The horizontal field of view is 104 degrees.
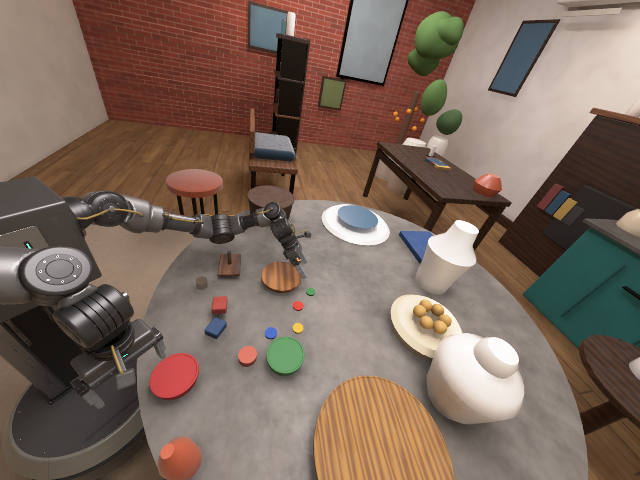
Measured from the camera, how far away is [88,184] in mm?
2672

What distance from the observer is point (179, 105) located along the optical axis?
4309 mm

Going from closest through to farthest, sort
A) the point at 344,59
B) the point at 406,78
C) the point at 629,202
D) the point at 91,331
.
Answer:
the point at 91,331 < the point at 629,202 < the point at 344,59 < the point at 406,78

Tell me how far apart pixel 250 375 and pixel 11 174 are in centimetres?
352.9

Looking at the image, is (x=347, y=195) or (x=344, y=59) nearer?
(x=347, y=195)

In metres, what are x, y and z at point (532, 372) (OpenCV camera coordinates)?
(0.827, 0.516, 0.976)

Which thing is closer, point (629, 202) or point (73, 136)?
point (629, 202)

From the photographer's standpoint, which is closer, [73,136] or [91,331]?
[91,331]

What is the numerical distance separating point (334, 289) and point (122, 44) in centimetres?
501.2

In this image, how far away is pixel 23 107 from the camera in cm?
264.0

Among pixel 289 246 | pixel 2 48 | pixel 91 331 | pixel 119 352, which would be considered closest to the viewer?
pixel 91 331

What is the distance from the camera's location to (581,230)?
2446 mm

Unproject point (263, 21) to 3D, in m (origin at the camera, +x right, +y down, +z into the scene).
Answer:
(-0.858, -3.319, 3.809)

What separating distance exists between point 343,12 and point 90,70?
395.6 centimetres

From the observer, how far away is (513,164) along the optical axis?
3.61 meters

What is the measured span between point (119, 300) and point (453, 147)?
5.43m

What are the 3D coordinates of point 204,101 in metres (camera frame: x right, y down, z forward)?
(-2.003, -2.401, 4.347)

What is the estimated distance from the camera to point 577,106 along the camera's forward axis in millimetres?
2909

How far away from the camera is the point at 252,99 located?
4.48 metres

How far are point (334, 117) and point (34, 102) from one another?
417.7 cm

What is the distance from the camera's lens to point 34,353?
2.914ft

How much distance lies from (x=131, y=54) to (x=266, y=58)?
200.4 centimetres

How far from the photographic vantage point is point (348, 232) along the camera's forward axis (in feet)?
4.80
